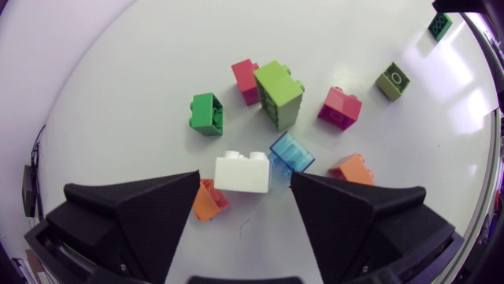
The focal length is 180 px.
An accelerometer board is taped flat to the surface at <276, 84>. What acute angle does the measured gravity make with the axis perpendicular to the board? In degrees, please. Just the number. 1
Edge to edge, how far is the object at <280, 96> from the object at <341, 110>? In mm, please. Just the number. 23
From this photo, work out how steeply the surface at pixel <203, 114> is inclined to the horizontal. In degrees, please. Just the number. 1
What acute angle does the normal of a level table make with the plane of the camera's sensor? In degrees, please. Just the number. 76
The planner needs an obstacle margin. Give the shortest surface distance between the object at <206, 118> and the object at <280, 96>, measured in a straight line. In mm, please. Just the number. 40
